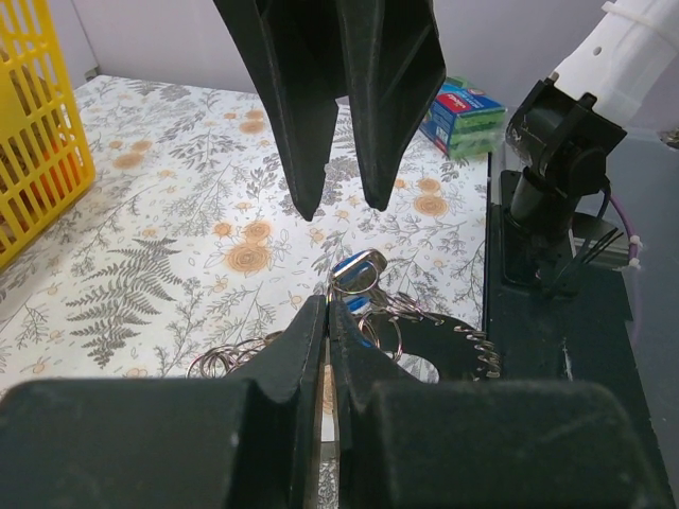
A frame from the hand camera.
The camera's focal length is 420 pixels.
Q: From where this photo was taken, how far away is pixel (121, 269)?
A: 415 mm
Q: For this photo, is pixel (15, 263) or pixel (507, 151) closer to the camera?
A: Pixel (15, 263)
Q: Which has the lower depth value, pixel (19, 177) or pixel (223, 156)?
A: Pixel (19, 177)
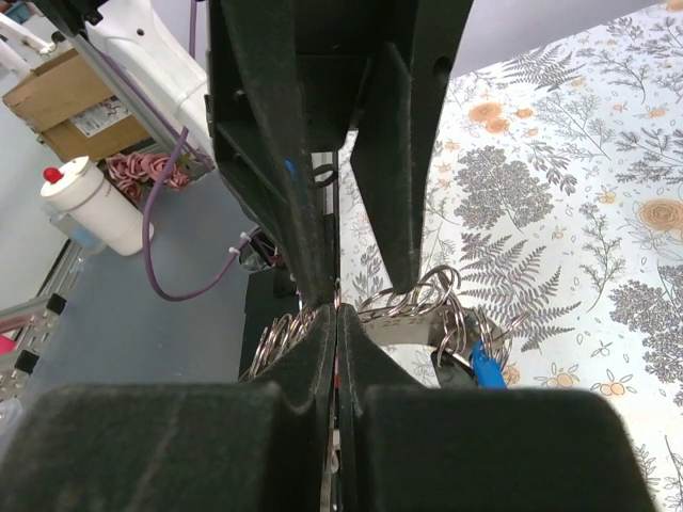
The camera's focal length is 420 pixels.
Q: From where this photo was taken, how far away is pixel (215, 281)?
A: 583 mm
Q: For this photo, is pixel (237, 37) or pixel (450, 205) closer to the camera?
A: Pixel (237, 37)
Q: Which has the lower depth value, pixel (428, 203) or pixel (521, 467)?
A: Pixel (521, 467)
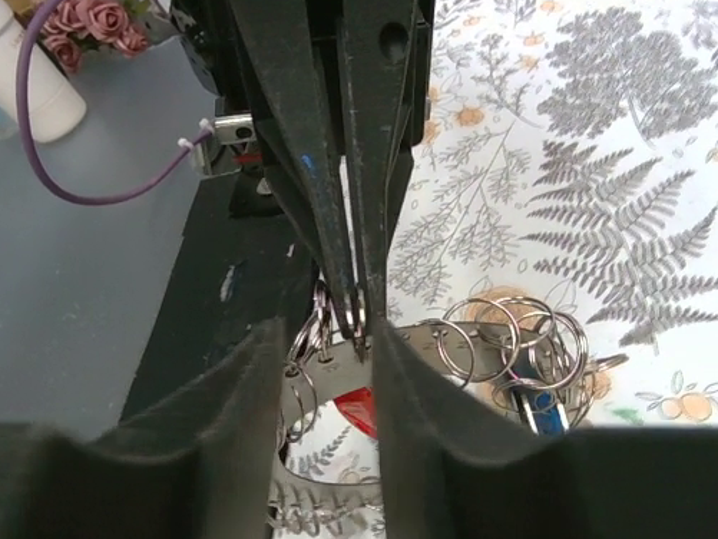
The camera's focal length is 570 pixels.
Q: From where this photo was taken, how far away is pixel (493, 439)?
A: 74 mm
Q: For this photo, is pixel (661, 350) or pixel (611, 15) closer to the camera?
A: Pixel (661, 350)
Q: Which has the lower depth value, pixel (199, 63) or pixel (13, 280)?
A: Pixel (199, 63)
